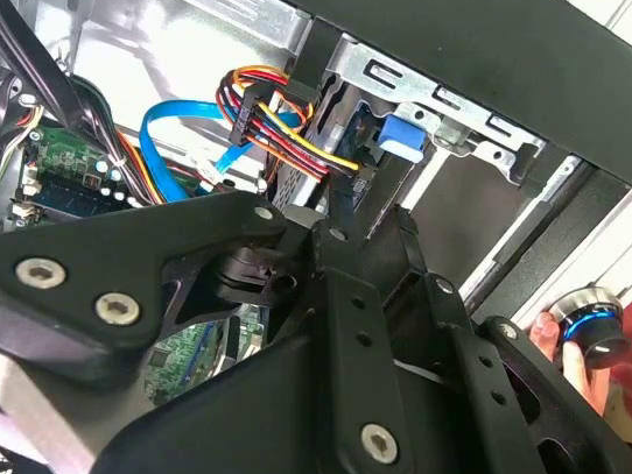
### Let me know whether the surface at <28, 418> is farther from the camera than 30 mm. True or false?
True.

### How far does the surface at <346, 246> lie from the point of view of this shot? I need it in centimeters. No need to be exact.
11 cm.

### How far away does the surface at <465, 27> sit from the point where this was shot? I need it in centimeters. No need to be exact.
13 cm.

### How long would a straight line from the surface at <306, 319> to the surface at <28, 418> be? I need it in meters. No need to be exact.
0.05 m.

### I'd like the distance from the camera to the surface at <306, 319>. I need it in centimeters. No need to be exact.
9 cm.

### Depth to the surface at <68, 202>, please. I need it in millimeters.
310 mm.

